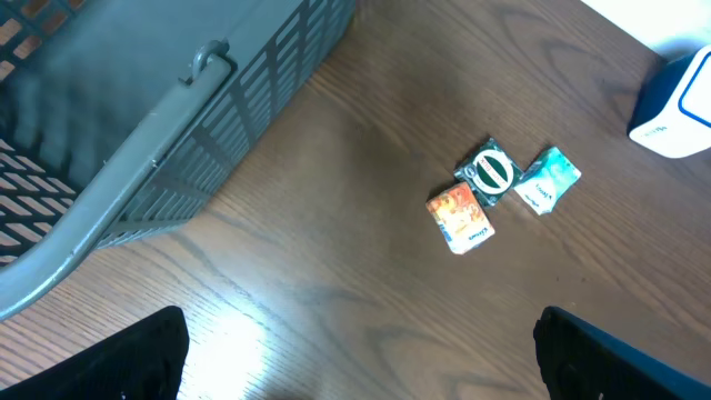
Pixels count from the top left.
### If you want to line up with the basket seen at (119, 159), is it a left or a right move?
Left

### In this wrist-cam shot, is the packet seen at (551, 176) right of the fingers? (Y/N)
Y

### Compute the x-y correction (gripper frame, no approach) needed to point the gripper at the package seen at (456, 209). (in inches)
Right by 4.6in; down by 5.0in

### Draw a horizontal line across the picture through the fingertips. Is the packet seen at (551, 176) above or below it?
Above

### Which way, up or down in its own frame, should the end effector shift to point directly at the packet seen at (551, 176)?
Down

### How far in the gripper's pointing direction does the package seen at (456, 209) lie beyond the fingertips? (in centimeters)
Approximately 31.0cm

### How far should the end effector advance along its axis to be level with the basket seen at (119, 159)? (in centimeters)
Approximately 9.1cm

